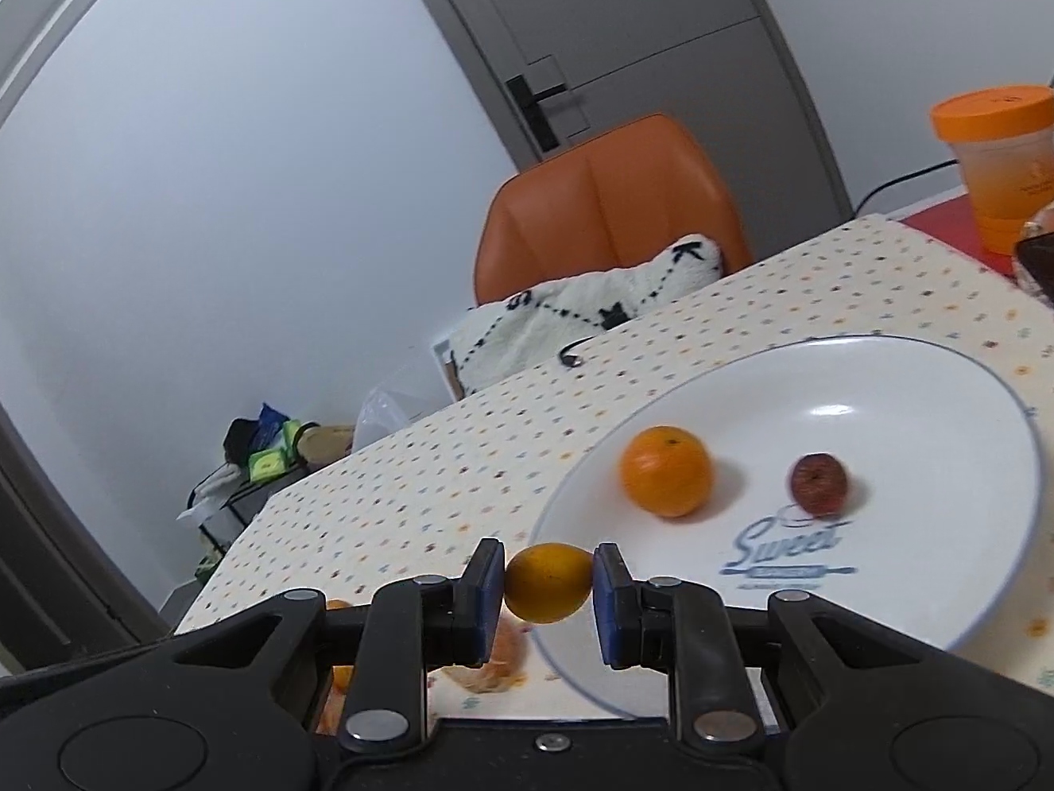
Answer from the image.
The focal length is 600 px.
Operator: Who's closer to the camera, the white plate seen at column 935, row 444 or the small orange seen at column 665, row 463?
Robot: the white plate
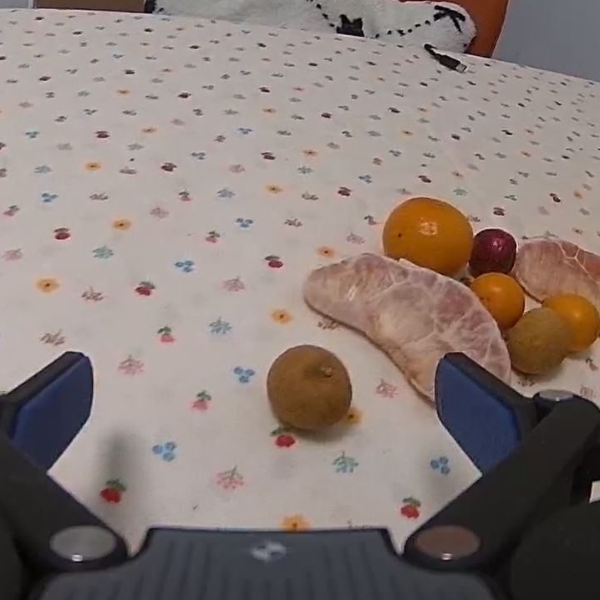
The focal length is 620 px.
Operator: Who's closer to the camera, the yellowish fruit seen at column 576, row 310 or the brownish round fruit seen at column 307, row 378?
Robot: the brownish round fruit
